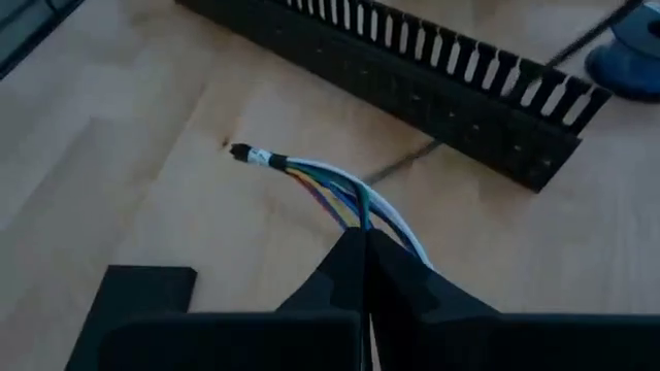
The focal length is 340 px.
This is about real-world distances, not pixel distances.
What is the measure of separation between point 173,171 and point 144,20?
0.732 feet

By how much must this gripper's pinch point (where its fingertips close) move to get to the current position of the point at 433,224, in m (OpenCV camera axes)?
(0.051, 0.004, 0.095)

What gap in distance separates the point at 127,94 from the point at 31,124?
80mm

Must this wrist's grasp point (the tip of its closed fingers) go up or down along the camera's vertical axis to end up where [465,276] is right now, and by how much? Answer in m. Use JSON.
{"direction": "down", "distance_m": 0.031}

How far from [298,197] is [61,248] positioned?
15.6 cm

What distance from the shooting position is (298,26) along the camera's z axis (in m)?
0.272

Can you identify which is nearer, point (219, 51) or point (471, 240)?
point (471, 240)

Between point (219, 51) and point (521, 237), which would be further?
point (219, 51)

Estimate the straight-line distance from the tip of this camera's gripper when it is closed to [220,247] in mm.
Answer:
127

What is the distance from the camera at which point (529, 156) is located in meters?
0.202

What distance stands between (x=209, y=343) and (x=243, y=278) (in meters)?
0.167

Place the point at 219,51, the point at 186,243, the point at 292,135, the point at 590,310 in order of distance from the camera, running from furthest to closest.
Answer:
the point at 219,51
the point at 292,135
the point at 186,243
the point at 590,310

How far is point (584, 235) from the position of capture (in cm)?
19.3

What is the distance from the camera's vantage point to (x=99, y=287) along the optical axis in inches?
7.53

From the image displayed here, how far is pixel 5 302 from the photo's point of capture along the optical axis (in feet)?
0.644

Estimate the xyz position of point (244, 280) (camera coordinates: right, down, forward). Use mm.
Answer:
(-51, 54, 193)

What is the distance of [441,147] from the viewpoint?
235 mm

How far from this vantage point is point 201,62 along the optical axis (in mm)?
310

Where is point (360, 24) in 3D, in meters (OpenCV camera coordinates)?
(0.023, -0.137, 0.281)

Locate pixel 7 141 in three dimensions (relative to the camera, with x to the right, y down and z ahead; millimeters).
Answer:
(-265, -37, 271)

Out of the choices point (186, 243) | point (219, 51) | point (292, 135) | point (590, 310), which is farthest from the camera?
point (219, 51)

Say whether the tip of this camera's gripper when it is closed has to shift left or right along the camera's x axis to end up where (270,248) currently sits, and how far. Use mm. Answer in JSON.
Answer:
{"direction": "left", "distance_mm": 48}

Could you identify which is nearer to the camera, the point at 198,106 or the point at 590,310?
the point at 590,310

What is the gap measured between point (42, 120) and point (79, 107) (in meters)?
0.031

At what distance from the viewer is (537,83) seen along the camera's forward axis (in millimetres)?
221

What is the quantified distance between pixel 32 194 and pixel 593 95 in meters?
0.377

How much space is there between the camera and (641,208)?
19.9cm
